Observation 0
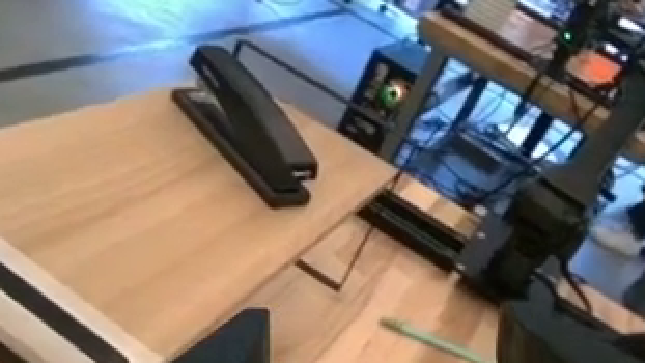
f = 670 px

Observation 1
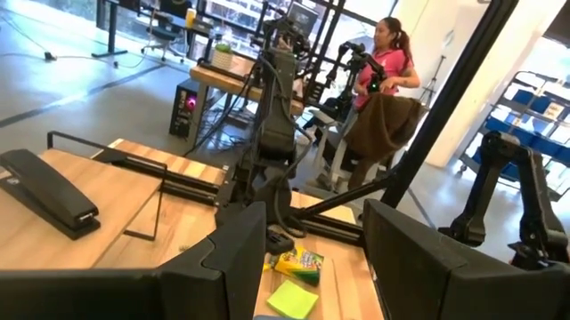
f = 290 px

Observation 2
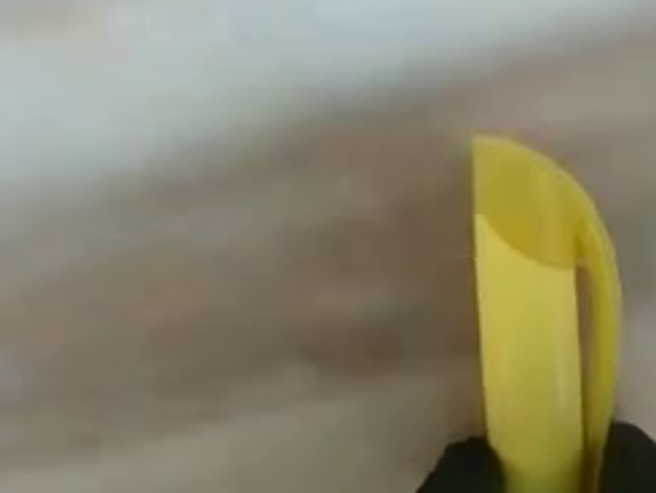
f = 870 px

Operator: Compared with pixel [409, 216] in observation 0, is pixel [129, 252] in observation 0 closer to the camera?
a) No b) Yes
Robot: b
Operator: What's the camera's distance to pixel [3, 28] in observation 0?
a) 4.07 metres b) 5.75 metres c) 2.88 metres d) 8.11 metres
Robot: c
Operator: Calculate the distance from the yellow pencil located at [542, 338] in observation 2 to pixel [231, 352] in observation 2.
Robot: 0.04 metres.
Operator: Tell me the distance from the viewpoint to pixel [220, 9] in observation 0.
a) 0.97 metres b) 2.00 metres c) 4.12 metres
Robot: c
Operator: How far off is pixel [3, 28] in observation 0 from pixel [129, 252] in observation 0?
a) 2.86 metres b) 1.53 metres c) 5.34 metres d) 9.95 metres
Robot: a
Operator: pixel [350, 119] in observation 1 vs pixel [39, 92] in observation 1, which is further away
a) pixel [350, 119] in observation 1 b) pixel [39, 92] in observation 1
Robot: b
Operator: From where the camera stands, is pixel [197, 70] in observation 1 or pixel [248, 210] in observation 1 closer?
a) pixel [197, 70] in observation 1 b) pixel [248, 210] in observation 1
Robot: b
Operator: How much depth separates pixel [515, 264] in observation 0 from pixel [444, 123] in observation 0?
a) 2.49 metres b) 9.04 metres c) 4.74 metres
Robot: a
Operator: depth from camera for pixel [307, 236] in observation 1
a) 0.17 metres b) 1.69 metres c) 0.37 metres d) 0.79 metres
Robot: d
